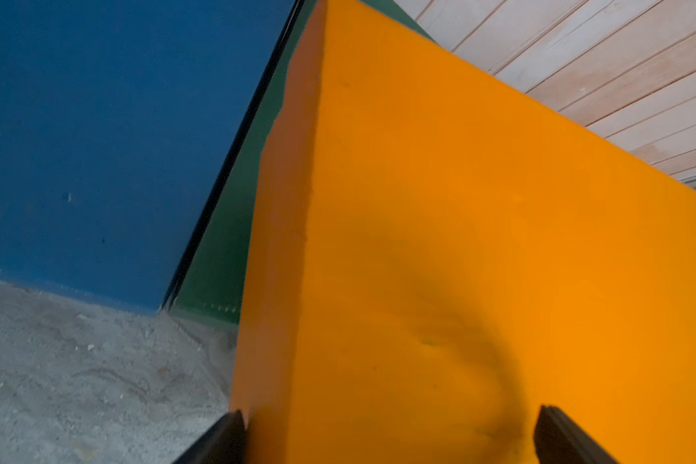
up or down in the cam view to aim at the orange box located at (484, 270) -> up
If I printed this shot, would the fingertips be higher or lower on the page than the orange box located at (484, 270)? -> lower
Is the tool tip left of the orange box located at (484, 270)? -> yes
